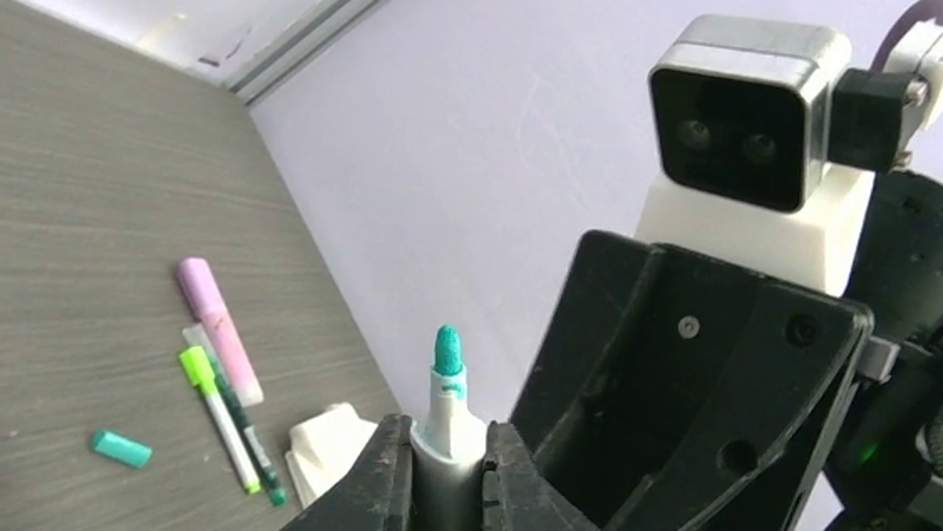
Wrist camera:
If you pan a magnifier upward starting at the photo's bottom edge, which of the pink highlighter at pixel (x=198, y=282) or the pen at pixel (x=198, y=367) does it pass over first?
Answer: the pen
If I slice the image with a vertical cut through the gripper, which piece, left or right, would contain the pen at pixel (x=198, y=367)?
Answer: left
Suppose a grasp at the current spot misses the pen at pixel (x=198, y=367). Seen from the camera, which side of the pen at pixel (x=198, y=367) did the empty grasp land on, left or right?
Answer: right
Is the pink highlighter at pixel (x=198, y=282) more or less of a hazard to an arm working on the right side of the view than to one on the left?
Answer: less
